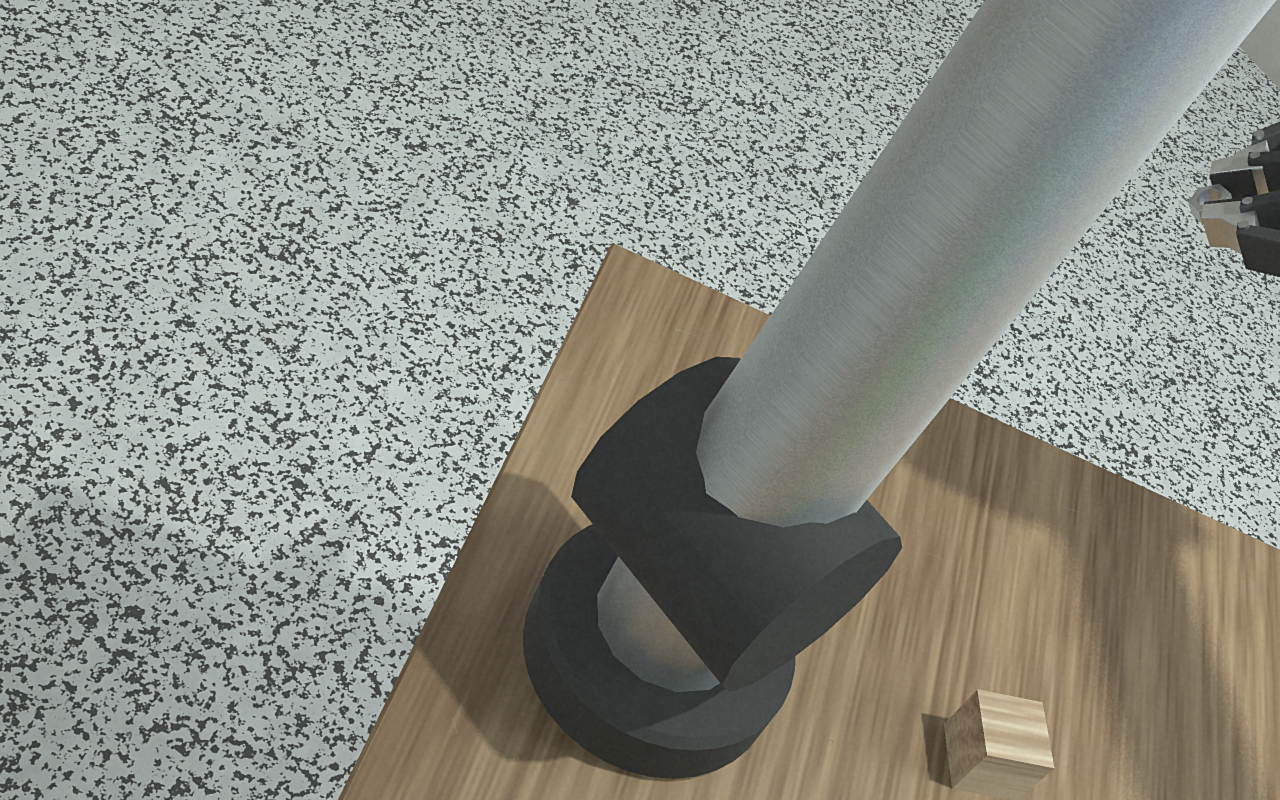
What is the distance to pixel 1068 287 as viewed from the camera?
2.32 m

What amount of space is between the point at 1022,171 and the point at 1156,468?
1.75m

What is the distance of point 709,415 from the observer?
0.59 meters

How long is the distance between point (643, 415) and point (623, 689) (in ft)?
0.42

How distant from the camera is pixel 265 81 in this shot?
2.03 m

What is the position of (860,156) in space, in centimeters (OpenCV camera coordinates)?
(34.9, -38.5, 236.5)

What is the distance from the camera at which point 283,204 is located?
1889 millimetres

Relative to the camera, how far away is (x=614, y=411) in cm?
79.8

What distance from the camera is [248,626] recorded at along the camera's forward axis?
4.902 ft

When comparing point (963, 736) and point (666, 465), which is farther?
point (963, 736)

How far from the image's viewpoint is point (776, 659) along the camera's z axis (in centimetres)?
62.2

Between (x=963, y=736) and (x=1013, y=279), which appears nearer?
(x=1013, y=279)

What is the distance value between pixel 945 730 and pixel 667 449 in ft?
0.80

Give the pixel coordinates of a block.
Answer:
[998,745]

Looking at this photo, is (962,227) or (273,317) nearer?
(962,227)

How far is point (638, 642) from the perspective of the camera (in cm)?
64.0

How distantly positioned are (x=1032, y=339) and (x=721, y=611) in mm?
1728

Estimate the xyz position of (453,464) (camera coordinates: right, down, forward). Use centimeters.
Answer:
(-21.3, 7.4, 170.9)
